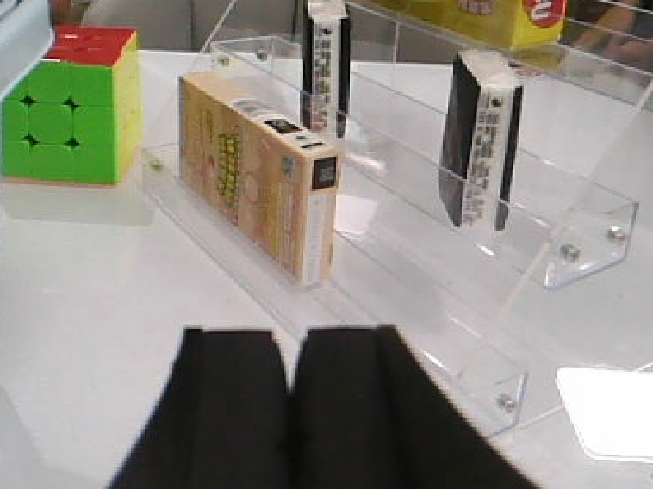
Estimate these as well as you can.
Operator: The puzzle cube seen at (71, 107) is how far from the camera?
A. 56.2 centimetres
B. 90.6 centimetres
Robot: A
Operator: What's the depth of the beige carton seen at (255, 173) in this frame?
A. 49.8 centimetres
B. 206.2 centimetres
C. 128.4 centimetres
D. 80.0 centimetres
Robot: A
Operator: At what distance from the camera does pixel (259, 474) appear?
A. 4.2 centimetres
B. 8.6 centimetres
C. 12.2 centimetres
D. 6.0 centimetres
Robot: B
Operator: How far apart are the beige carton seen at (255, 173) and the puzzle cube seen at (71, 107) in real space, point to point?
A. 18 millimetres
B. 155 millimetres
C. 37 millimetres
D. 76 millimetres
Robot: B
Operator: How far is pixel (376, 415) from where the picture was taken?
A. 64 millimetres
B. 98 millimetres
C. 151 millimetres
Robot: B
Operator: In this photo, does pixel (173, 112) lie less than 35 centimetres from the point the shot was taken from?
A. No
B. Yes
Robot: A
